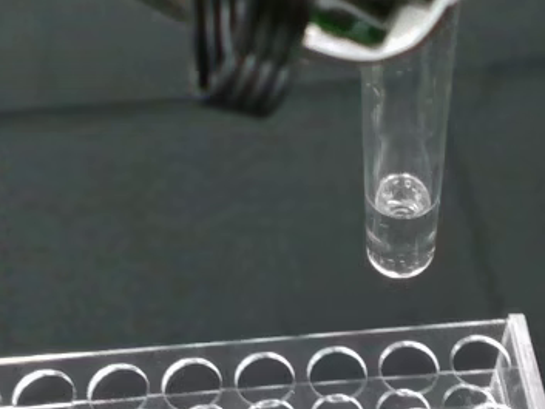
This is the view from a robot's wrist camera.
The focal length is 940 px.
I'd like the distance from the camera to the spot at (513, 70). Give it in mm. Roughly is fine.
488
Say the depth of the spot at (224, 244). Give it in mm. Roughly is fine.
426
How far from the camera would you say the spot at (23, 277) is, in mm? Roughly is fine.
420
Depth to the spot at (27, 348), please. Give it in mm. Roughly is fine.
398
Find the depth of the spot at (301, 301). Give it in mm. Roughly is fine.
406
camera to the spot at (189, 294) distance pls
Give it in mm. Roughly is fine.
411
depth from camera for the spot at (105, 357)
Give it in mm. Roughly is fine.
386
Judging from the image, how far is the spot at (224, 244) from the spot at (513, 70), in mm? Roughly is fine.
182
